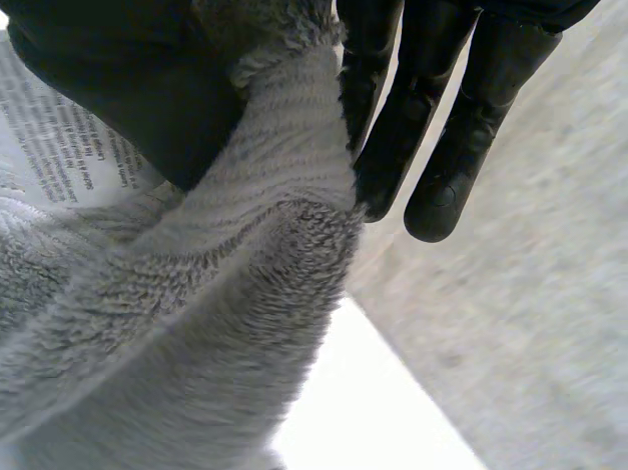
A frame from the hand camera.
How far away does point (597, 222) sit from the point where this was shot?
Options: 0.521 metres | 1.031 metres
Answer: 0.521 metres
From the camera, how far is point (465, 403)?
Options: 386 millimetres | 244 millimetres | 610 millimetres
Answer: 610 millimetres
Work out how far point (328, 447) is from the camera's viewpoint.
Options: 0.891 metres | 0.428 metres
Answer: 0.428 metres
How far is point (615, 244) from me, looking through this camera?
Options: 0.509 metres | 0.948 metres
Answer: 0.509 metres
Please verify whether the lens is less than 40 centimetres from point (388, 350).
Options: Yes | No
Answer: No
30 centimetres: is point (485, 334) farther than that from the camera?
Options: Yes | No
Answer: Yes
